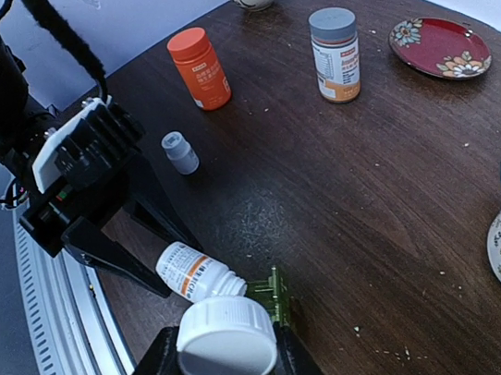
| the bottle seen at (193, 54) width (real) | 50 millimetres |
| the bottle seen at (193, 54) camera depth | 360 millimetres |
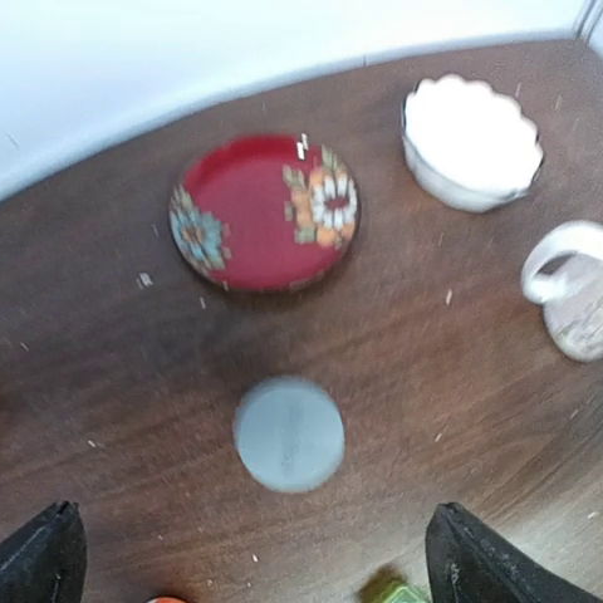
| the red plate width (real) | 158 millimetres |
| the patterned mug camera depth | 237 millimetres |
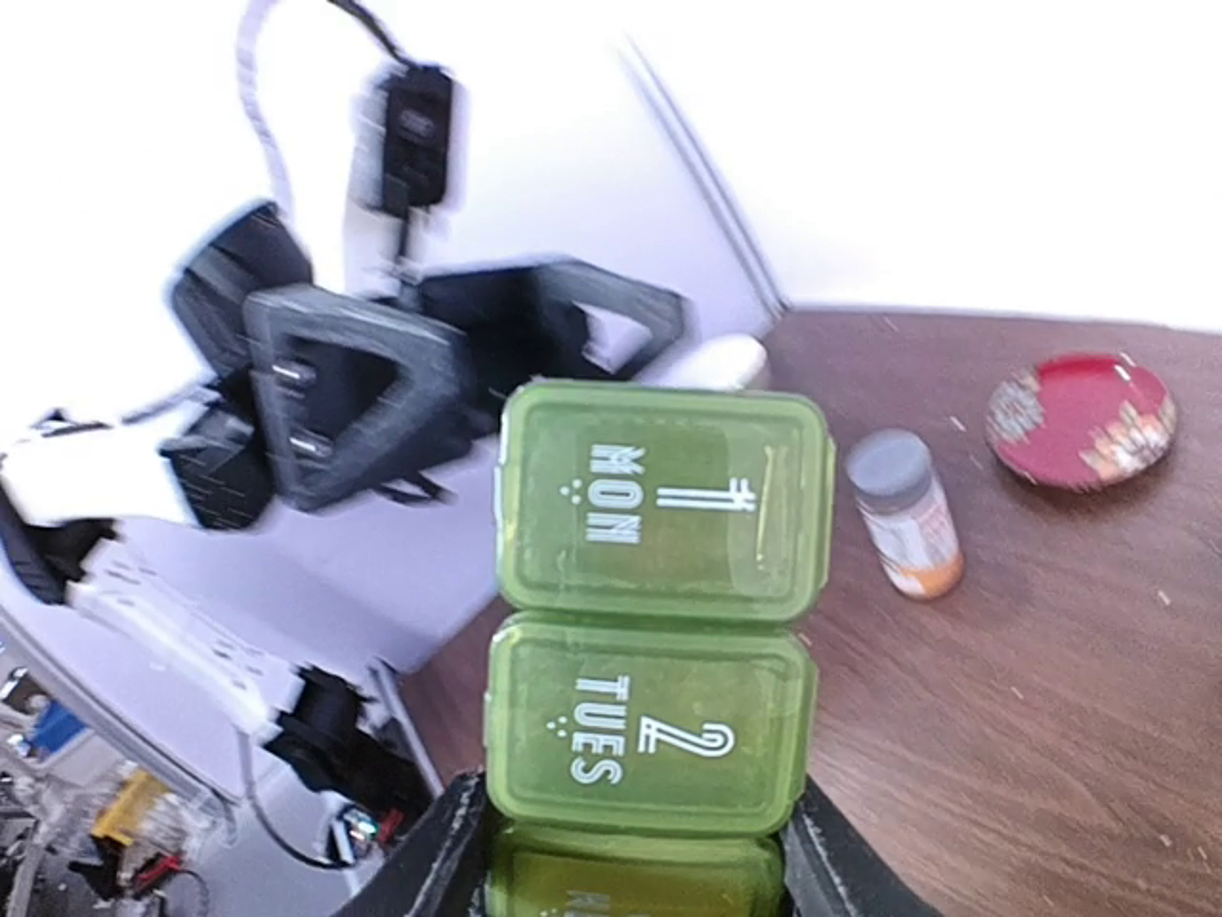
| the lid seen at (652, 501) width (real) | 26 millimetres |
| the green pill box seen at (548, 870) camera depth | 73 millimetres |
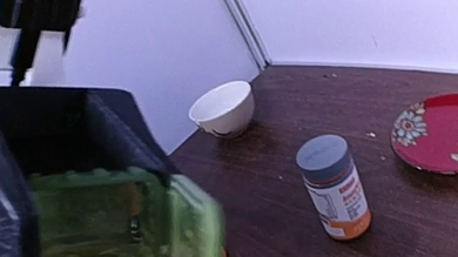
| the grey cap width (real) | 50 millimetres |
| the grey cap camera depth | 364 millimetres |
